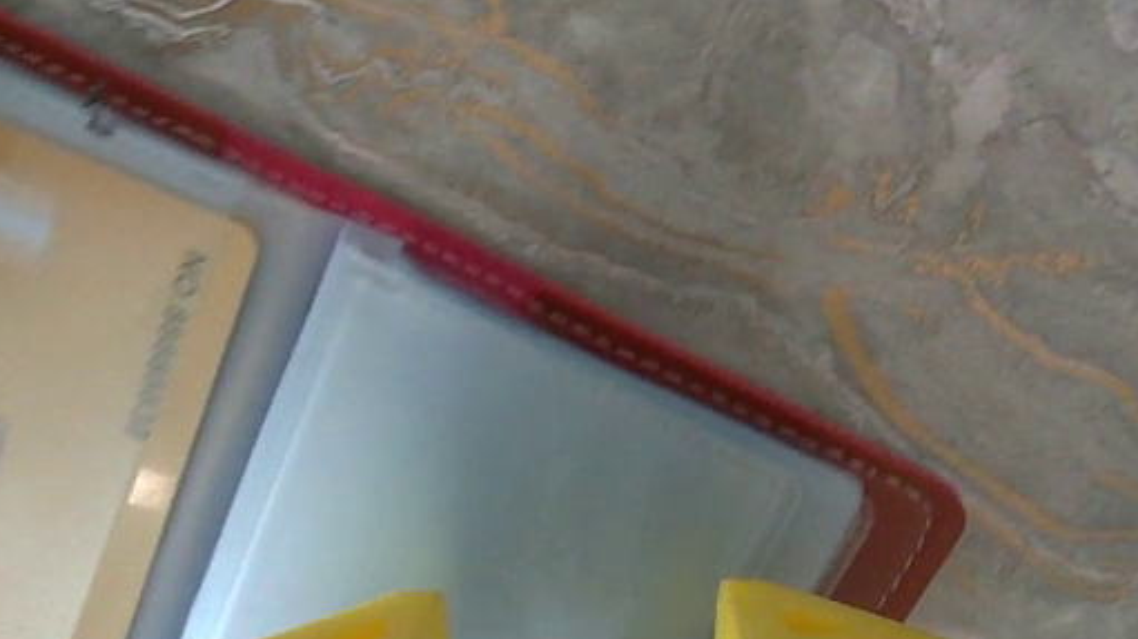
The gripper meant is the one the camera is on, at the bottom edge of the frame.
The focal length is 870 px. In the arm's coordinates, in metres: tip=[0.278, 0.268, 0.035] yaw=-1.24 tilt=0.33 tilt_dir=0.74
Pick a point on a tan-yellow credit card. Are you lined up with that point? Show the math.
Tan-yellow credit card: at (47, 299)
Going straight down, the gripper lands at: (596, 576)
Offset right in the image ≈ -0.064 m
Offset up in the image ≈ 0.035 m
Image right, in the arm's axes = (cos(yaw), sin(yaw)) = (cos(-1.24), sin(-1.24)) = (0.325, -0.946)
Image up, in the arm's axes = (-sin(yaw), cos(yaw)) = (0.946, 0.325)
Move = offset right · image right + offset up · image up = -0.064 · (0.325, -0.946) + 0.035 · (0.946, 0.325) = (0.012, 0.072) m
New position = tip + move = (0.278, 0.268) + (0.012, 0.072) = (0.290, 0.340) m
Distance to move = √(0.012² + 0.072²) = 0.073 m
Lined up (within 0.02 m)? 0.073 ≥ 0.02, so no
